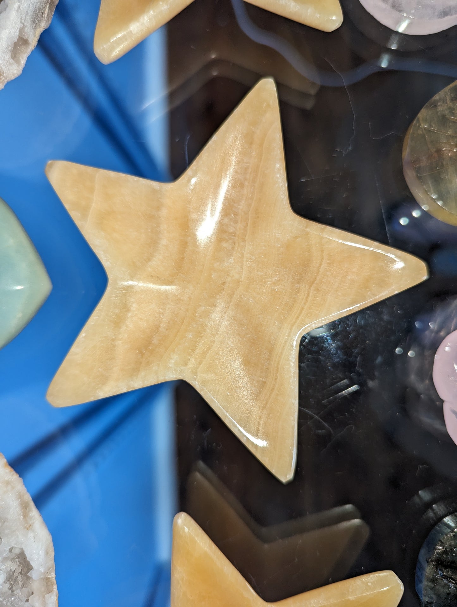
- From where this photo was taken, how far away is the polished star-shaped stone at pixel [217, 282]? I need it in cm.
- Along the camera's viewing axis, the polished star-shaped stone at pixel [217, 282] is 9.6 cm out.
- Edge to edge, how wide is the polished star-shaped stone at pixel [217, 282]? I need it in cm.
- The polished star-shaped stone at pixel [217, 282] measures 6.2 cm across.
